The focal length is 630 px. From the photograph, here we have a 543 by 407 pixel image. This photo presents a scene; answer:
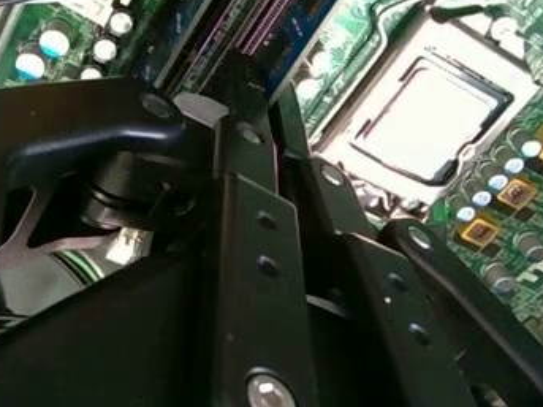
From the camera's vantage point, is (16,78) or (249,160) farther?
(16,78)

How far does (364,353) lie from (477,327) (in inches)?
1.24

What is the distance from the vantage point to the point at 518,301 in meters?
0.257

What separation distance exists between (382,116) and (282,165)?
0.060m

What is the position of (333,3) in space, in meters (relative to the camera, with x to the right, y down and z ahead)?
(0.015, -0.047, 0.146)

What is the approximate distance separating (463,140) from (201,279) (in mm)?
132

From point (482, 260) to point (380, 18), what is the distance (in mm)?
108

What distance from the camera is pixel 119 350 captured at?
0.240 feet

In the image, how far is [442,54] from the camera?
179 mm

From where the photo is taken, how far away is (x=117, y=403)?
68 mm

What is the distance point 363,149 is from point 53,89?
0.113 meters

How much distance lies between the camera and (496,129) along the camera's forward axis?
7.76 inches

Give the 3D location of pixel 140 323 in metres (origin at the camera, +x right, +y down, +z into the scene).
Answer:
(-0.016, 0.015, 0.078)

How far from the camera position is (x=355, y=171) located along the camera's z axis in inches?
7.85

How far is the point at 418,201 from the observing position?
21.3 centimetres

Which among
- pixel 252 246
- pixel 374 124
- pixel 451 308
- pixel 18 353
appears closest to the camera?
pixel 18 353

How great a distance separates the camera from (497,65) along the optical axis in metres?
0.184

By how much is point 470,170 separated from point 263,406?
0.515ft

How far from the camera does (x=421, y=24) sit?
173 millimetres

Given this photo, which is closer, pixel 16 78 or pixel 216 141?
pixel 216 141

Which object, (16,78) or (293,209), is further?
(16,78)

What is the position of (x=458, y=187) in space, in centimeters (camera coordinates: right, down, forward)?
(6.1, -0.6, 21.3)

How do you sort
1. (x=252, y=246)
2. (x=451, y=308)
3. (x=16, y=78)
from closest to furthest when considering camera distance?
(x=252, y=246) < (x=451, y=308) < (x=16, y=78)
